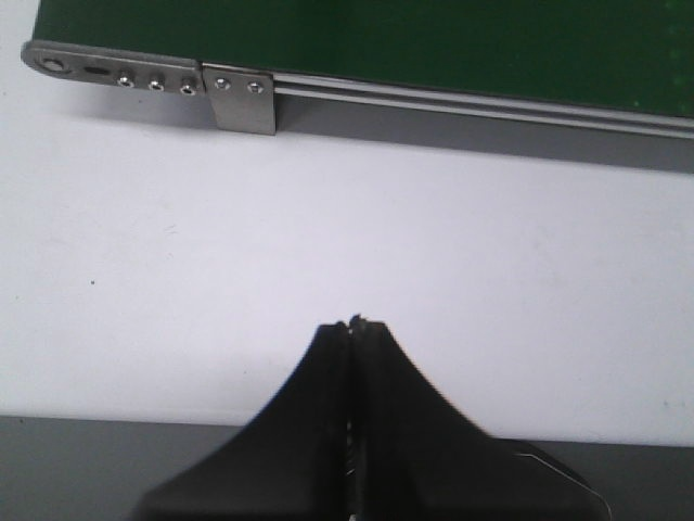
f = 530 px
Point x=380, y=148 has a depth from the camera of 32.6 centimeters.
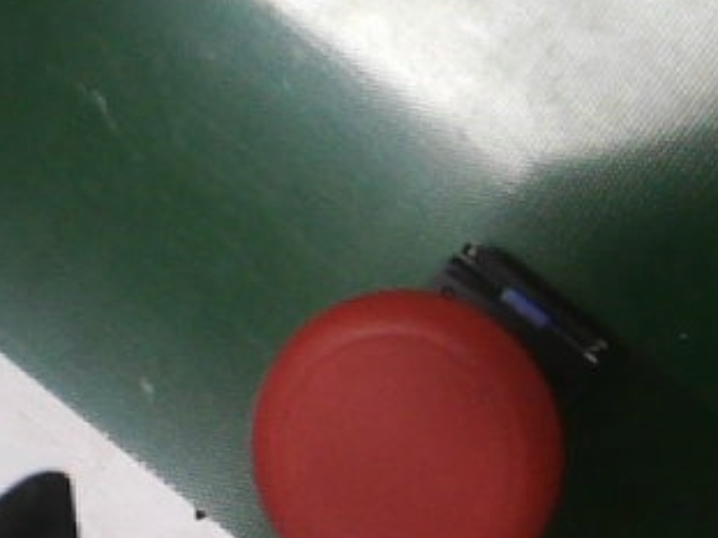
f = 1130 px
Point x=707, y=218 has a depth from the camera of 19.5 centimeters.
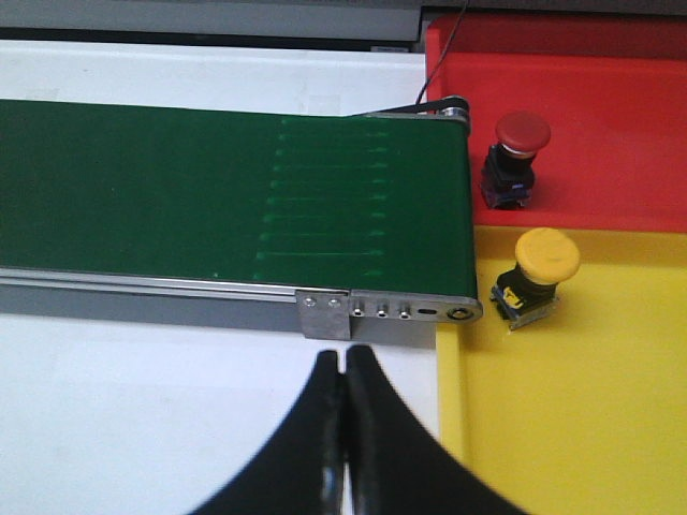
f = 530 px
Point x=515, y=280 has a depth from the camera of 34.9 centimeters.
